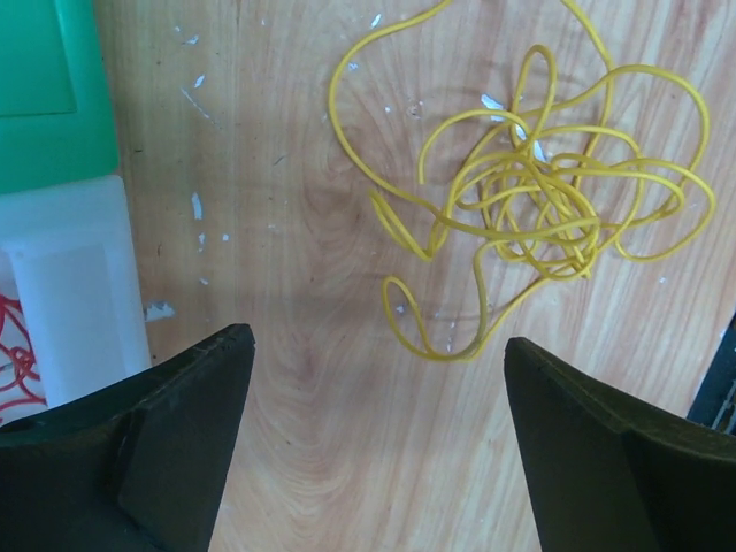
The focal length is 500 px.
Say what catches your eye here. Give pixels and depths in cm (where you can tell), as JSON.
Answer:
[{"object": "table", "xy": [288, 461], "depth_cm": 20.9}, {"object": "white bin", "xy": [69, 289], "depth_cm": 12.7}, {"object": "yellow cables", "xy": [528, 196]}]

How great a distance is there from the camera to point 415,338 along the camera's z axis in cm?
19.0

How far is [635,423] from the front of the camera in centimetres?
8.1

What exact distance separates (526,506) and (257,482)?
127mm

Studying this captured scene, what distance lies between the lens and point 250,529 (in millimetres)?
222

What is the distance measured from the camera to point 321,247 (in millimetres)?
172

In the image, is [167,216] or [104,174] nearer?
[104,174]

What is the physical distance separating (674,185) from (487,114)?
0.071 metres

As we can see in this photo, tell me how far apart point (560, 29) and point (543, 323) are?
4.08 inches

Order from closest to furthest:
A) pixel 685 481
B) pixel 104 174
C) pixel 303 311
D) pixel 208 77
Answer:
pixel 685 481, pixel 104 174, pixel 208 77, pixel 303 311

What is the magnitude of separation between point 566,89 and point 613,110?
19 mm

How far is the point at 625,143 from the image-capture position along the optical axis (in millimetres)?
166

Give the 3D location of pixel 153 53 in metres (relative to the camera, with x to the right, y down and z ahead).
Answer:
(-0.061, -0.064, 0.143)

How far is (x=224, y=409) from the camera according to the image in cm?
12.7

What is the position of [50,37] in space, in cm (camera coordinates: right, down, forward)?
(-6.9, -5.1, 10.8)

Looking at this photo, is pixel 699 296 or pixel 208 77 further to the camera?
pixel 699 296

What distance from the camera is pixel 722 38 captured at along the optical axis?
0.155 metres

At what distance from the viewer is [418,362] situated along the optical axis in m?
0.194
